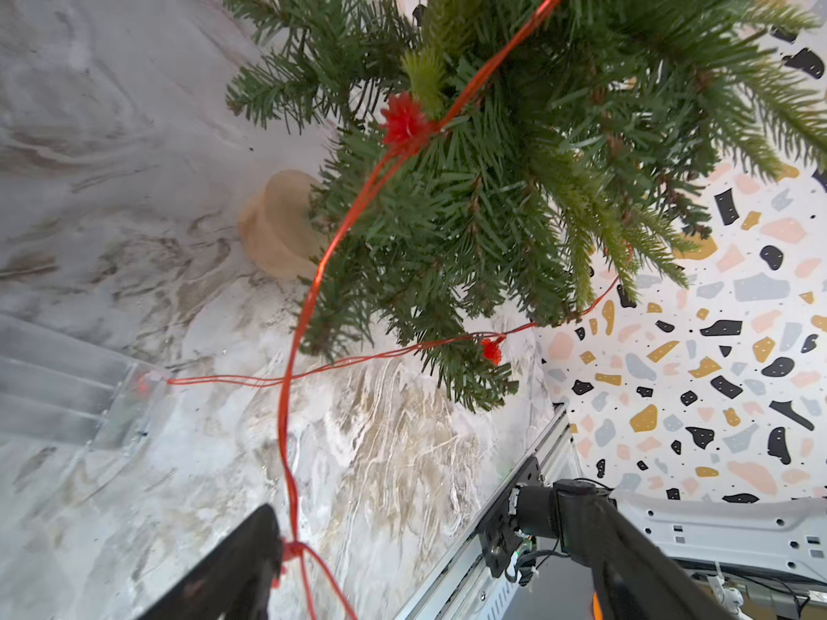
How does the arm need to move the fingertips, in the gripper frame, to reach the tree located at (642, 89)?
82 mm right, 103 mm up and 99 mm forward in the hand's frame.
